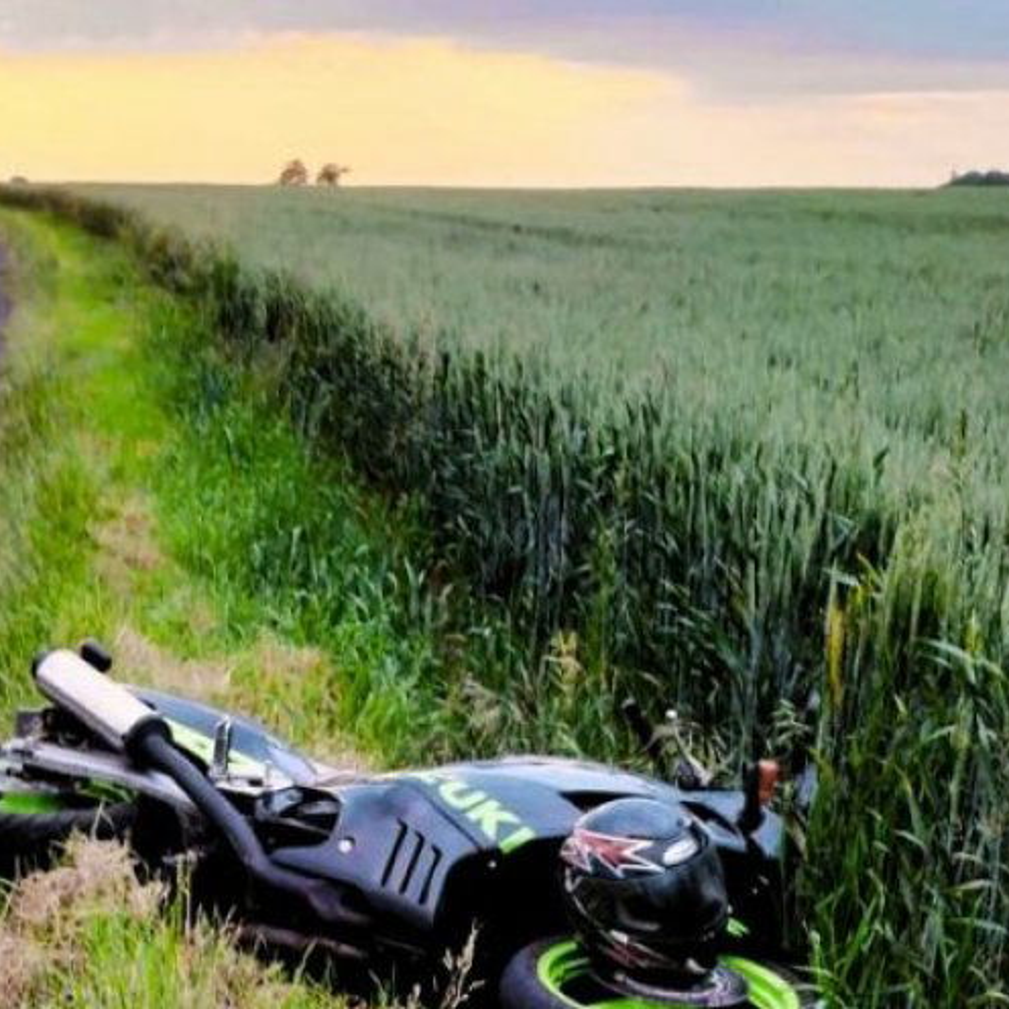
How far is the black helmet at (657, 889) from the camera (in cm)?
309.6
